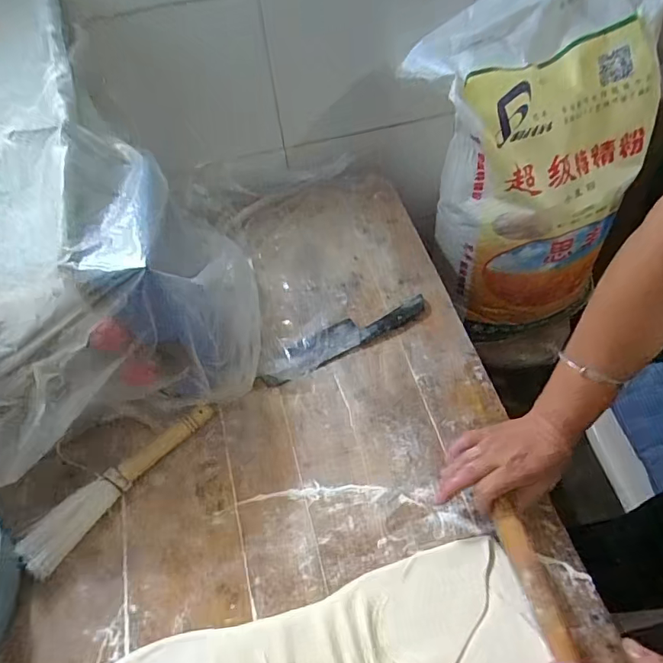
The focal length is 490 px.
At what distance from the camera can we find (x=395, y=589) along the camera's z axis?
1.640ft

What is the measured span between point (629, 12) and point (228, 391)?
0.841 meters

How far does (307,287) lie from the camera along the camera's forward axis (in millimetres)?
761

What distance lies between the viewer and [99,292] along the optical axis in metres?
0.463

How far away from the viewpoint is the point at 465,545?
1.714 ft

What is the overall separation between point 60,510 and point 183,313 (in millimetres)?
267

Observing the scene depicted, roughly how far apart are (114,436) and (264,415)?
0.622 ft

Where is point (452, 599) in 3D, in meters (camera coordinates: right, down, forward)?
(0.123, 0.272, 0.490)

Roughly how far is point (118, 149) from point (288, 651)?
563 mm

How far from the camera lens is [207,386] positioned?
24.08 inches

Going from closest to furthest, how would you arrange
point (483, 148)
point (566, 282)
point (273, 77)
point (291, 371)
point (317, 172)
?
point (291, 371), point (483, 148), point (317, 172), point (566, 282), point (273, 77)

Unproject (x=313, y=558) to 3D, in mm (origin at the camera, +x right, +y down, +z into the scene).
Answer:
(-19, 250, 535)

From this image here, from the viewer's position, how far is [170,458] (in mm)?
613

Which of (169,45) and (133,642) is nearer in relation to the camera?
(133,642)

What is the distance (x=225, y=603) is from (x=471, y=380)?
0.396m

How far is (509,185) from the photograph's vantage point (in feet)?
2.487

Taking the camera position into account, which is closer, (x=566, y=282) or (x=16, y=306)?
(x=16, y=306)

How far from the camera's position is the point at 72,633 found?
516 millimetres

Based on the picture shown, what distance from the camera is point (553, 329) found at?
3.510 ft

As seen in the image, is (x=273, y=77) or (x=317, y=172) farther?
(x=273, y=77)

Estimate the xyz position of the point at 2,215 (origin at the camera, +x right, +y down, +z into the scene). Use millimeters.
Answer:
(-330, -116, 502)

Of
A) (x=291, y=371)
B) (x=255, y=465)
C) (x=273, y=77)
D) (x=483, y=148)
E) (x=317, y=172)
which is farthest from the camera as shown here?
(x=273, y=77)

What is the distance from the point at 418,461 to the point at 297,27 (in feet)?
2.497
